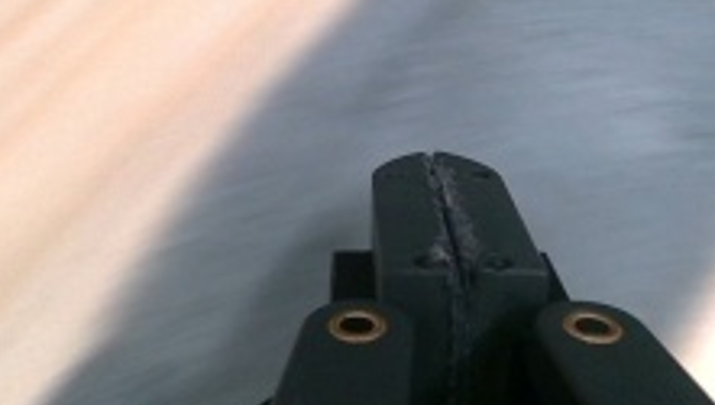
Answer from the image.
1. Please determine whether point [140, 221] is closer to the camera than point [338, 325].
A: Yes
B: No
B
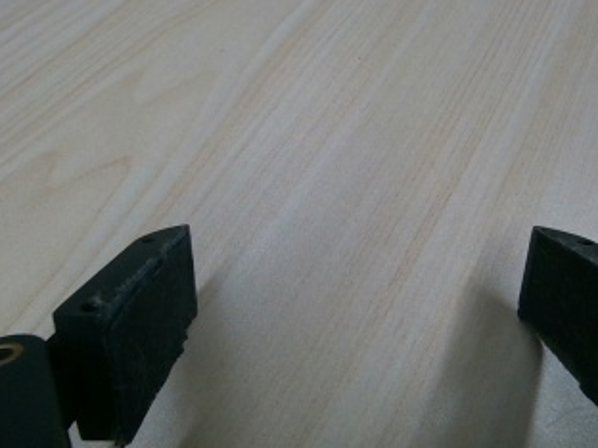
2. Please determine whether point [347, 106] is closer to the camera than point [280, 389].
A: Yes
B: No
B
